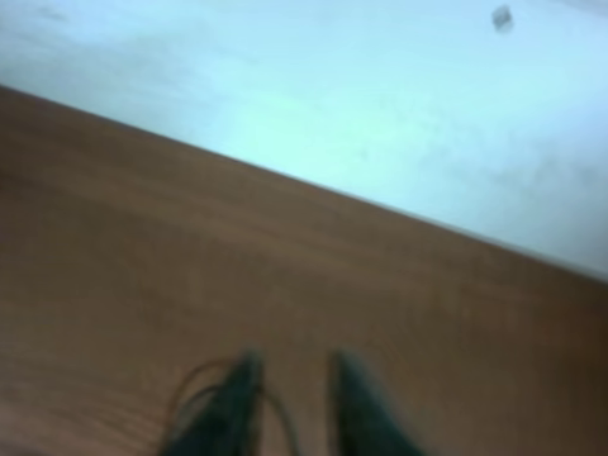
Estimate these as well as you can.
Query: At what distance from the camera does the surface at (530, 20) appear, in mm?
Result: The estimated depth of the surface at (530, 20) from the camera is 398 mm.
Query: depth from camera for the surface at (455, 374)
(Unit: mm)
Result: The scene depth at the surface at (455, 374) is 555 mm.
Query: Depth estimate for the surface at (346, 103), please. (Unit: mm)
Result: The range from the camera to the surface at (346, 103) is 531 mm.
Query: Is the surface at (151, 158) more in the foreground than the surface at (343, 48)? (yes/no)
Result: no
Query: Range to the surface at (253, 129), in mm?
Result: The distance from the camera to the surface at (253, 129) is 611 mm.
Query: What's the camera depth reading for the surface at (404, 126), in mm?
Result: From the viewpoint of this photo, the surface at (404, 126) is 536 mm away.
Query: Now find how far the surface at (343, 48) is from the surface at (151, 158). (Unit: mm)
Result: Between the surface at (151, 158) and the surface at (343, 48), the distance is 355 mm.
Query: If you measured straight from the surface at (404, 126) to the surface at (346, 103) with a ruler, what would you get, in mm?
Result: The surface at (404, 126) and the surface at (346, 103) sit about 81 mm from each other.
